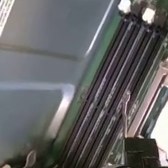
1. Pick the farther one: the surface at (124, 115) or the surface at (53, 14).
The surface at (124, 115) is the more distant one.
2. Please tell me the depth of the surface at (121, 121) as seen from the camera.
Looks like 23.8 cm.
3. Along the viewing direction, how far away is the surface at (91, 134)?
I'd say 25.1 cm.
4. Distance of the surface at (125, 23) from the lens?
Roughly 23.2 cm.
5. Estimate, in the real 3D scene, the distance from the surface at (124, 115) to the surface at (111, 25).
roughly 7.0 cm
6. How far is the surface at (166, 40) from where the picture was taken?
It's roughly 22.4 cm from the lens.
